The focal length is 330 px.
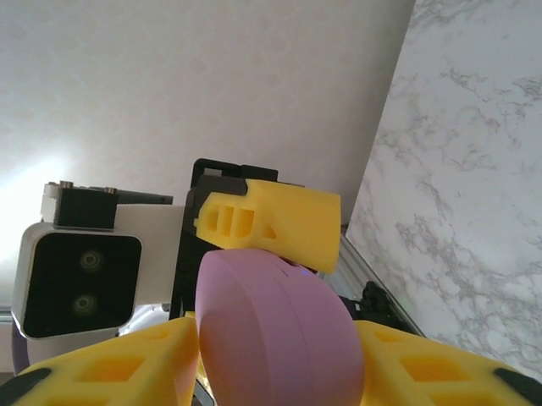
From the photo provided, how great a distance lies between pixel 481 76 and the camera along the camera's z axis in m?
0.449

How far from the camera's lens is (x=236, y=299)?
74mm

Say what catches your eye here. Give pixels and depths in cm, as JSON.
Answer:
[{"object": "case", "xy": [279, 330], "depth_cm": 6.5}]

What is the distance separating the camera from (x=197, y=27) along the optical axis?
1.986 ft

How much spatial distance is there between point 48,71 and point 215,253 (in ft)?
2.189

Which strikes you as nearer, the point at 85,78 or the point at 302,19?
the point at 85,78

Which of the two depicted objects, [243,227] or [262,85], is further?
[262,85]

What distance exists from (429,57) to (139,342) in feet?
2.070

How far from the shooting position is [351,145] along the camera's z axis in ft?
2.503

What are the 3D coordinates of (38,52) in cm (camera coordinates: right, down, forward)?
(-40.4, -26.0, 56.6)

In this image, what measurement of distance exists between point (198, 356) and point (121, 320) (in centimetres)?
6.9

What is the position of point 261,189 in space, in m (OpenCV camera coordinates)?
(-0.003, -0.004, 0.104)

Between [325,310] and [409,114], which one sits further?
[409,114]

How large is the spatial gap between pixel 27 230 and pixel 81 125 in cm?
58.6

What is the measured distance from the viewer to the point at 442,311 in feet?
1.566

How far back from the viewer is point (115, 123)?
0.635 m

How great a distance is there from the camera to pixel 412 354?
69 mm

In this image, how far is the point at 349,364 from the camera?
0.224 feet
